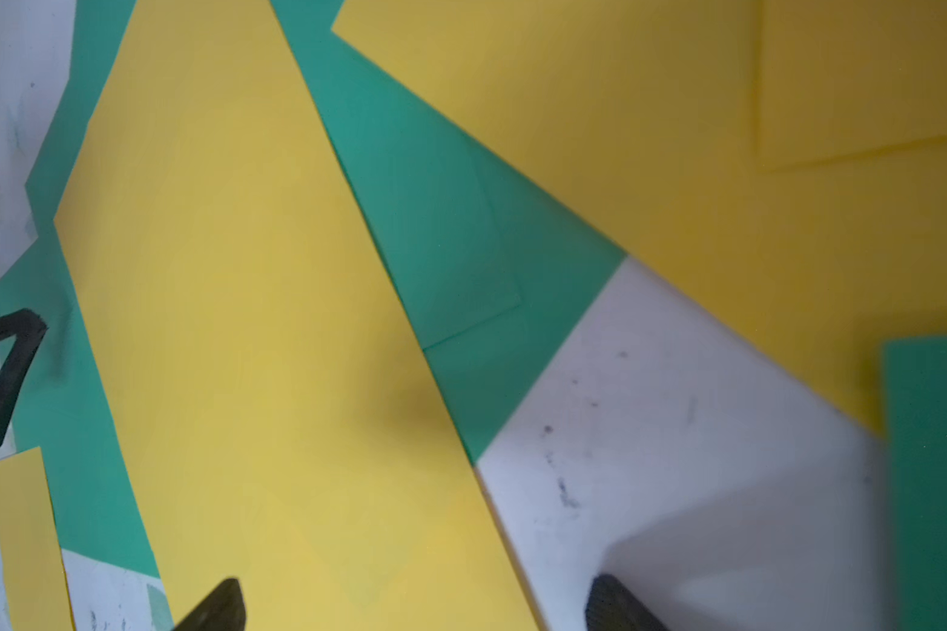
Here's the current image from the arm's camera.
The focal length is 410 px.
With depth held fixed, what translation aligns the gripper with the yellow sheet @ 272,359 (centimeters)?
5.7 cm to the left, 1.9 cm up.

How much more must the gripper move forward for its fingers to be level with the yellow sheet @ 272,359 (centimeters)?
About 7.8 cm.

